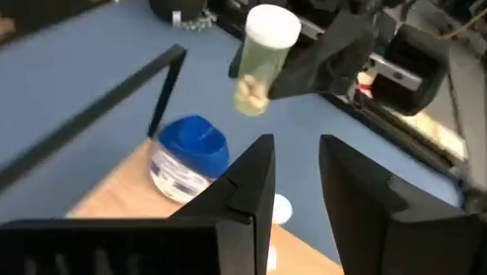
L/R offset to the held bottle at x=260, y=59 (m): 0.02 to the left
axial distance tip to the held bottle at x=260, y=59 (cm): 6
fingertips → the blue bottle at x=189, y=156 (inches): 7
